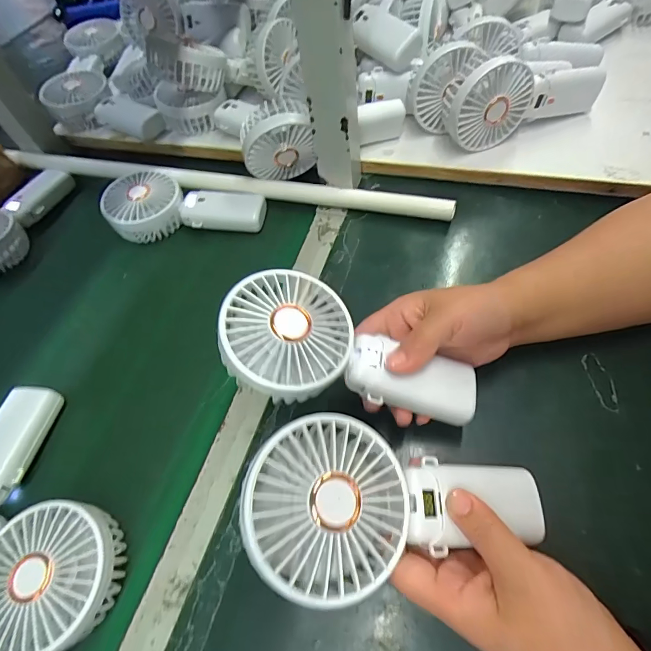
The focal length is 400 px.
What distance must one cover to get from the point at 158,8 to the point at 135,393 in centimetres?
50.9

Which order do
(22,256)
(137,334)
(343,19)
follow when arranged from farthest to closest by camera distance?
(22,256), (137,334), (343,19)

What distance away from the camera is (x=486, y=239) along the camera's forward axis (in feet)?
1.365

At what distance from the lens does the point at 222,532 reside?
287mm

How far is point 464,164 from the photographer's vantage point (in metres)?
0.440

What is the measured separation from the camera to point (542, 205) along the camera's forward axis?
0.427 metres

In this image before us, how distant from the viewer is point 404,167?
1.497ft

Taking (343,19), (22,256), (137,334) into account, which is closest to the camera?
(343,19)

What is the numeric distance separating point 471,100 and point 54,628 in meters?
0.535

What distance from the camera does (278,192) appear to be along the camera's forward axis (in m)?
0.458

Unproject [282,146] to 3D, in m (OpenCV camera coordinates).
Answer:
(-0.046, -0.189, 0.423)

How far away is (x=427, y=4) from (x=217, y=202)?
1.134 feet

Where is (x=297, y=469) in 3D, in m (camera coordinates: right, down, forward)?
(-0.014, 0.074, 0.204)

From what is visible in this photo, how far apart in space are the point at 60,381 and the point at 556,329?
1.456 ft

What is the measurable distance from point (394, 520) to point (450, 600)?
48 mm

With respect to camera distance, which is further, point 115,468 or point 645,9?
point 645,9

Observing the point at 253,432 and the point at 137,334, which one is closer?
the point at 253,432

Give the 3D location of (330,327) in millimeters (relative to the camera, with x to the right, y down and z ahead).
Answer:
(3, 1, 269)

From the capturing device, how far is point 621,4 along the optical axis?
1.744 feet

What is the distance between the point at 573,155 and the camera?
1.404 feet

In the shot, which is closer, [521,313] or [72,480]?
[521,313]

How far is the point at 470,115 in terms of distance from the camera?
409 millimetres

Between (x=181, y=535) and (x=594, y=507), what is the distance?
11.64 inches
